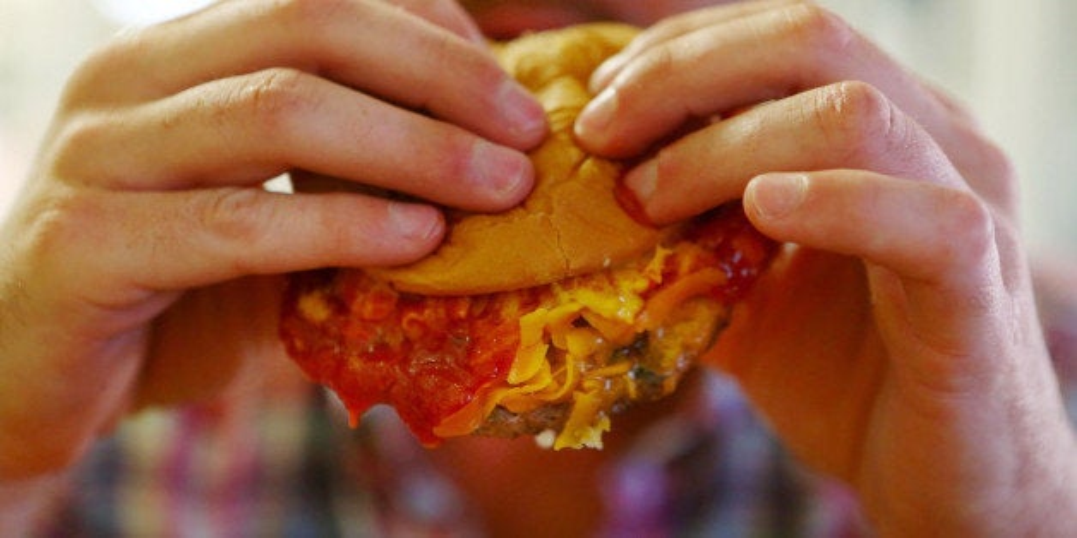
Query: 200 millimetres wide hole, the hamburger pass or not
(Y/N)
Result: Y
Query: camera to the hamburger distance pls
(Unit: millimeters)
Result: 313 millimetres
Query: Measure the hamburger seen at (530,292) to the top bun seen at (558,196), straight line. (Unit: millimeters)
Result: 22 millimetres
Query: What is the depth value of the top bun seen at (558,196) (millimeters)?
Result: 316 millimetres
